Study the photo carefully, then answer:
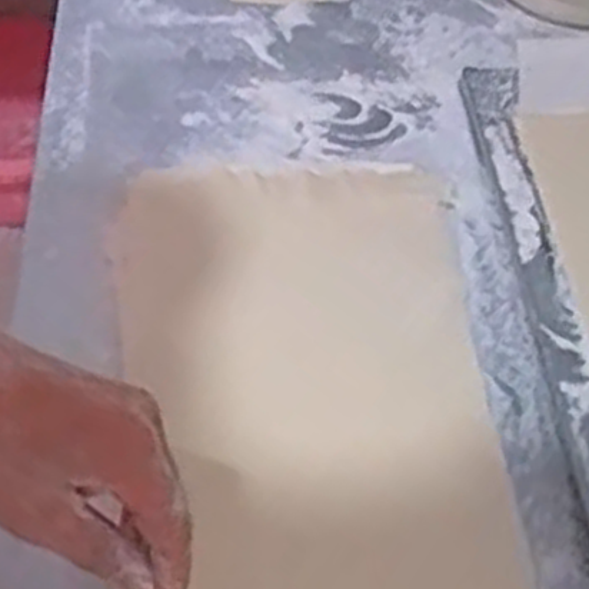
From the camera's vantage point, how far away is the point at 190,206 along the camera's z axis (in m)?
0.781

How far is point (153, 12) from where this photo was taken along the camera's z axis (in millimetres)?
955

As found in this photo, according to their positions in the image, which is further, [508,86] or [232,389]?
[508,86]

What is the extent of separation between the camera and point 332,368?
698 millimetres

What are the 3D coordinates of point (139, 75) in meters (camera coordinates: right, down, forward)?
(-0.130, -0.184, 0.899)

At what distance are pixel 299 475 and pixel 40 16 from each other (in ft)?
5.170

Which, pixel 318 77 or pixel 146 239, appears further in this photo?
pixel 318 77

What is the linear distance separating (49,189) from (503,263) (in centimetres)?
33.7

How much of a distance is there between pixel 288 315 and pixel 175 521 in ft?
0.800

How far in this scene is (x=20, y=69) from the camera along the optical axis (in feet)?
6.673

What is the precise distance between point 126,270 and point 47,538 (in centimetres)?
28.3

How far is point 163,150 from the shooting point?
0.837 meters

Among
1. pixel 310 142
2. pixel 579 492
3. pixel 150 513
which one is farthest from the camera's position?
pixel 310 142

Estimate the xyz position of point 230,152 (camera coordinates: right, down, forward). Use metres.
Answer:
(-0.050, -0.112, 0.844)

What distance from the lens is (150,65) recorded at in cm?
90.9

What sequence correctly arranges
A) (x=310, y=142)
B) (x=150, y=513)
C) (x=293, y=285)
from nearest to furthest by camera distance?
(x=150, y=513) < (x=293, y=285) < (x=310, y=142)

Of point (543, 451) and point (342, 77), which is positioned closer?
point (543, 451)

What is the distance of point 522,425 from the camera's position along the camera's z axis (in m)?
0.694

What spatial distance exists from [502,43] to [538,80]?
0.156 feet

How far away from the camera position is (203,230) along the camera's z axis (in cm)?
76.4

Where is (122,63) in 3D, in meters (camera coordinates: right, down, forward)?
(-0.145, -0.195, 0.905)

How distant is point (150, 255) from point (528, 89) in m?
0.392

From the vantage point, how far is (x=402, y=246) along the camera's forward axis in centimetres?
76.6
